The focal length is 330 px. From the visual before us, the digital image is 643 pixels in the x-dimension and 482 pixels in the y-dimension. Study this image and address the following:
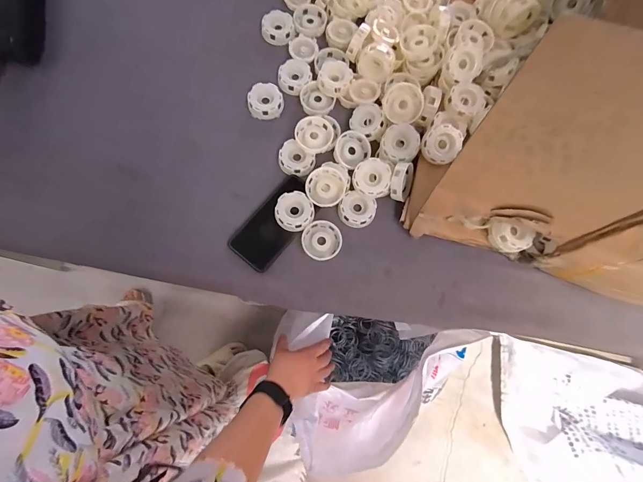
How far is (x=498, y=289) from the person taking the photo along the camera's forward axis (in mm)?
518

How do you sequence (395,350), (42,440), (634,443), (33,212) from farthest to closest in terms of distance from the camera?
1. (634,443)
2. (395,350)
3. (33,212)
4. (42,440)

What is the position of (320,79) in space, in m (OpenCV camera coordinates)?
(-0.002, -0.273, 0.552)

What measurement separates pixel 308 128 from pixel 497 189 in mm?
307

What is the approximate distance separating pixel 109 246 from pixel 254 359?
505 mm

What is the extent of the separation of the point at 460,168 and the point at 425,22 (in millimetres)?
335

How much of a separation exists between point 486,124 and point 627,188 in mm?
149

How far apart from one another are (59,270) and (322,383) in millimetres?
1015

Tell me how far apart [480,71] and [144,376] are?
738mm

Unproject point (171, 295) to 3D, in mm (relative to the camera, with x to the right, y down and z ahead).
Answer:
(-499, 181, 1084)

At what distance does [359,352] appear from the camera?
2.295ft

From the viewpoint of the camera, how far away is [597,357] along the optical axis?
99.6 cm

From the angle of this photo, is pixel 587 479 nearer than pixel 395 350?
No

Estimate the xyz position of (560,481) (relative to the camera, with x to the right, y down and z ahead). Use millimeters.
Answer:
(653, 659, 892)

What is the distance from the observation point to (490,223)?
0.49 m

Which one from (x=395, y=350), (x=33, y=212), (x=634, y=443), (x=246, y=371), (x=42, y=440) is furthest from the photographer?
(x=634, y=443)

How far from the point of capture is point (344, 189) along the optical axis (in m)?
0.51

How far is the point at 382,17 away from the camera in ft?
1.84

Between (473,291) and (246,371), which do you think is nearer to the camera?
(473,291)

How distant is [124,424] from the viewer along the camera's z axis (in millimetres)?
427

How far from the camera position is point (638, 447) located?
35.83 inches

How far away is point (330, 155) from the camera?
541mm

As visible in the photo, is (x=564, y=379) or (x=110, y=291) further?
(x=110, y=291)
